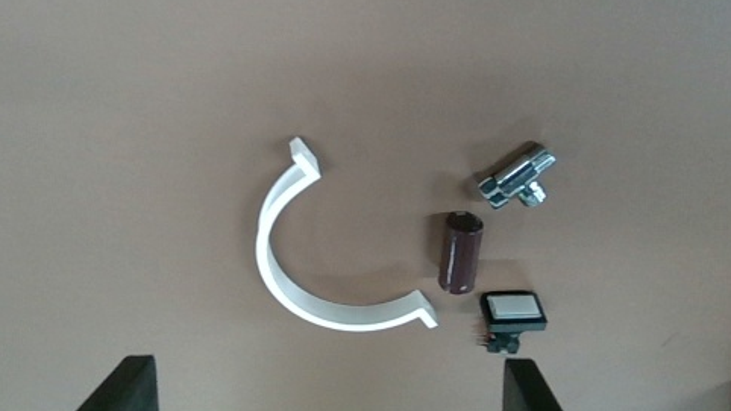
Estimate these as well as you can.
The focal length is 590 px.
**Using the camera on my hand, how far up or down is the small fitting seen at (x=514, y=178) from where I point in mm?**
Around 31 mm up, I think.

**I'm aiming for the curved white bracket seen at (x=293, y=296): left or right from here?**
left

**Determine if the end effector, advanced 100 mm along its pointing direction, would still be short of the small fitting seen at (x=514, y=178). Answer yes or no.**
Yes.

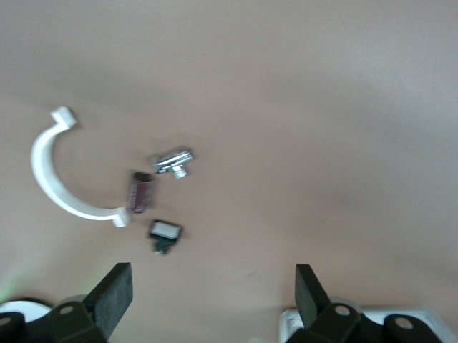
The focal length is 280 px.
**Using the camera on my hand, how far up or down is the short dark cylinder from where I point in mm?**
Around 14 mm up, I think.

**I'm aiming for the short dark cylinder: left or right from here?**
left

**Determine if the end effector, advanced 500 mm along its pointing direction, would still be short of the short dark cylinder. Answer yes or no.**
No.

